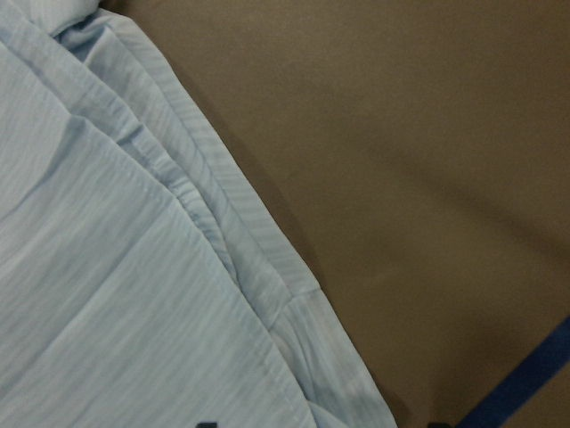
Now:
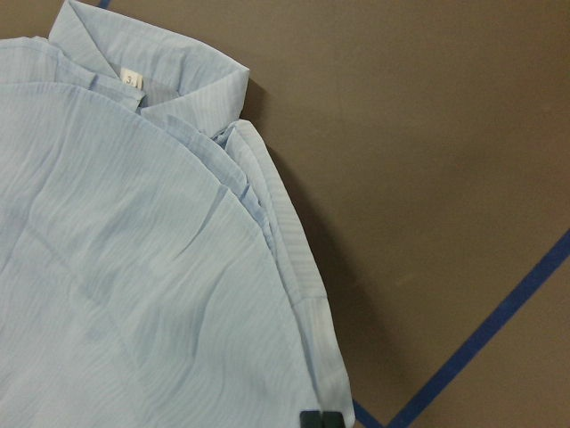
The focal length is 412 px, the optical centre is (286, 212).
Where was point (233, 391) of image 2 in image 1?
out of view
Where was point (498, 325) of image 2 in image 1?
[538, 374]
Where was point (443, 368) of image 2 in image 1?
out of view
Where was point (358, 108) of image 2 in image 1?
out of view
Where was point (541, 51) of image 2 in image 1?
out of view
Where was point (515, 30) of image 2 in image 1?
out of view
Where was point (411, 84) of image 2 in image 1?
out of view
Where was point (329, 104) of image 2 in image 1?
out of view
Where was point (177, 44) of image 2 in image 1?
out of view
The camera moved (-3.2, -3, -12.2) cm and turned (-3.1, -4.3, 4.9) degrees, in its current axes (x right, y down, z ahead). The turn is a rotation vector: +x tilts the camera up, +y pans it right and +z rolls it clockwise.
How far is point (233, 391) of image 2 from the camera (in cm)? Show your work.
Same point in image 1: out of view, so can't triangulate
Depth ≈ 23.2 cm
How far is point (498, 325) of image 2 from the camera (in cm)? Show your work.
Same point in image 1: (538, 374)
Lens distortion: small
With the camera's turn undone = (538, 374) rotated by (3.1, 4.3, -4.9) degrees = (590, 332)
Parallax in x = 590 − 498 = 92 px
Pixels from centre = 590 − 286 = 304 px
Depth = (focal length × move right − pixels from centre × move ahead) / parallax = (412 × (-3.2) − 304 × (-12.2)) / 92 = (-1318.4 − (-3708.8)) / 92 = 2390.4 / 92 = 26.0 cm
